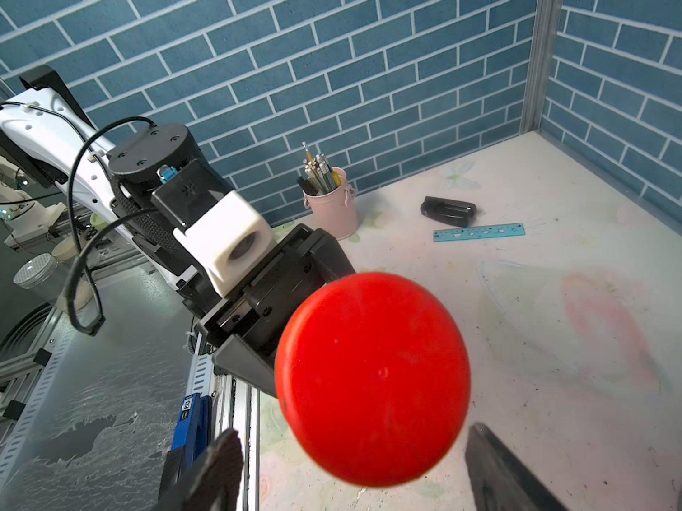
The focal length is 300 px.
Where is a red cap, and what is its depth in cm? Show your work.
Location: (373, 370)
Endpoints: (288, 423), (461, 336)
Apparent size = √((461 − 288)² + (423 − 336)²) = 194 px
Real size ≈ 6.2 cm
Distance from the camera = focal length × real size ÷ apparent size = 300 × 6.2 ÷ 194 = 9.6 cm
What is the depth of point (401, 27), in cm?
58.7
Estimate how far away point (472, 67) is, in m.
0.658
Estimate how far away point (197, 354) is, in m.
0.572
